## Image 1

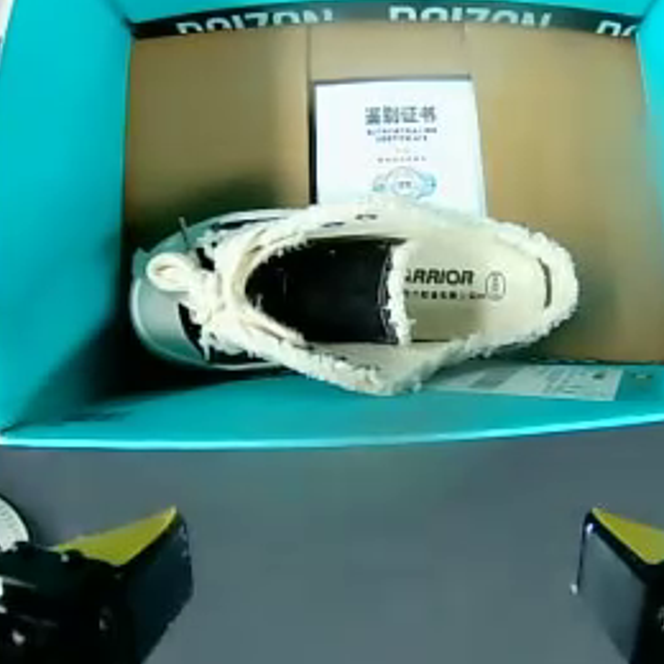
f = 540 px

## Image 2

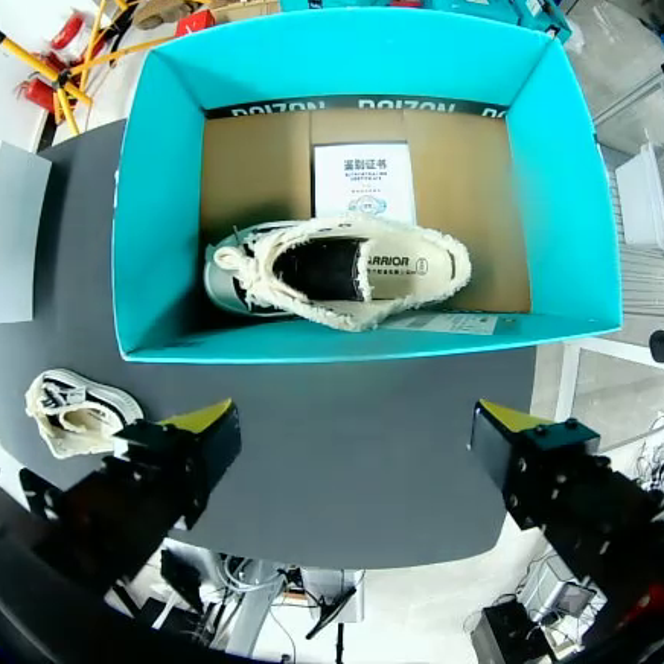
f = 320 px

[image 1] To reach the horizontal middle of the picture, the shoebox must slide right.
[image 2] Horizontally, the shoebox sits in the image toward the left.
